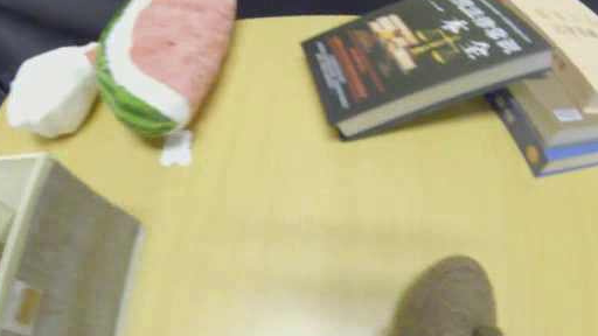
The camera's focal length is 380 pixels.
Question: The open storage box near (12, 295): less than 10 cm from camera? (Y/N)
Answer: N

